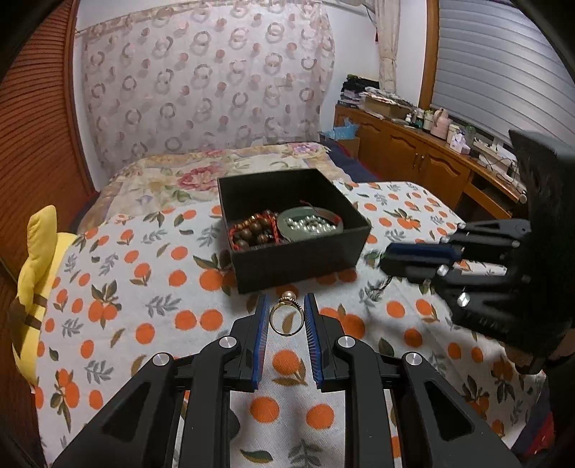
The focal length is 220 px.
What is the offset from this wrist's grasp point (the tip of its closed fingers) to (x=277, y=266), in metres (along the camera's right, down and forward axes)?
(-0.008, -0.016, 0.056)

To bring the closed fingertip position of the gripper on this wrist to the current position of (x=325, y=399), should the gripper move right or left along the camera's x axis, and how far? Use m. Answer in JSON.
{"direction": "right", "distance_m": 0.029}

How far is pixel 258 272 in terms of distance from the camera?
0.18 meters

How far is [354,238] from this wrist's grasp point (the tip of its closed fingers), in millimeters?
99

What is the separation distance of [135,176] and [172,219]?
0.95 metres

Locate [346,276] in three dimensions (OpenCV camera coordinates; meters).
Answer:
(0.062, 0.033, 0.223)

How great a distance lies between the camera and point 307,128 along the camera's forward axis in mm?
1977

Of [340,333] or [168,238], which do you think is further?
[168,238]

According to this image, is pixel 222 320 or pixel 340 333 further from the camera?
pixel 222 320

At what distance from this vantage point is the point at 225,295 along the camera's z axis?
19.7 centimetres

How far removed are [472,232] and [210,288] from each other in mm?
239

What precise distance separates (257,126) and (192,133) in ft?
2.00

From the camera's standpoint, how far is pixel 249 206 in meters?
0.27

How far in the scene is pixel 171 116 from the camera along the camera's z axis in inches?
58.16

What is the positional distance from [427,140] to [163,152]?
2.13 meters

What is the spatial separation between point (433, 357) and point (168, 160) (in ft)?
4.61

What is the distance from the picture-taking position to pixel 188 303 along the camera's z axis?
0.610 feet

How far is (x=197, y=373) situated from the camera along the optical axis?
0.201ft

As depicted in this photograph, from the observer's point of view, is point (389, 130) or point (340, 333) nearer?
point (340, 333)

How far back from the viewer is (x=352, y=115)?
5.750 ft

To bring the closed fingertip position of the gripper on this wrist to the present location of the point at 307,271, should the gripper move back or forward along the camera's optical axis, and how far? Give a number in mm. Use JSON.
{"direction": "forward", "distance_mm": 77}

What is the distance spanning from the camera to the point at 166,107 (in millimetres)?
1407

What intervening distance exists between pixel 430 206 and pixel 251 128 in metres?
1.90

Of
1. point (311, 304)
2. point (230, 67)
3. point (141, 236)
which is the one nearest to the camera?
point (311, 304)

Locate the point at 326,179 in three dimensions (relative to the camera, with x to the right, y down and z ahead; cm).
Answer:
(4.7, -7.8, 25.5)

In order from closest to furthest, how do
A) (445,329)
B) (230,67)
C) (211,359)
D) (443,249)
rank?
1. (211,359)
2. (443,249)
3. (445,329)
4. (230,67)

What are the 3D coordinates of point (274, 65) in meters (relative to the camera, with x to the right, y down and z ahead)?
(-0.110, -1.583, 1.483)
